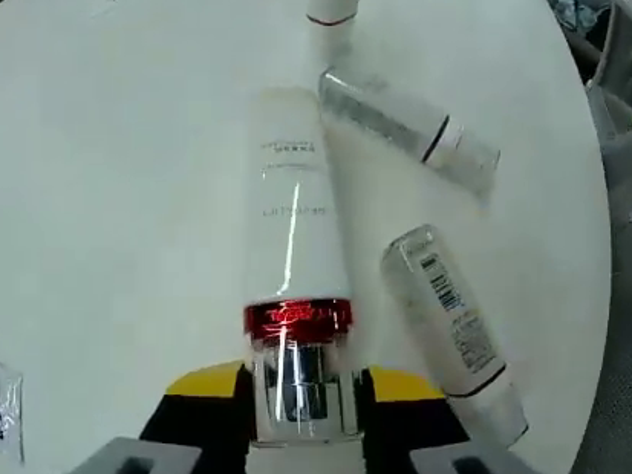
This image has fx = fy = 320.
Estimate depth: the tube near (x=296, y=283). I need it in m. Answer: That's 0.111 m.
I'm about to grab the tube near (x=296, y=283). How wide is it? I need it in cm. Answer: That'd be about 3.6 cm.
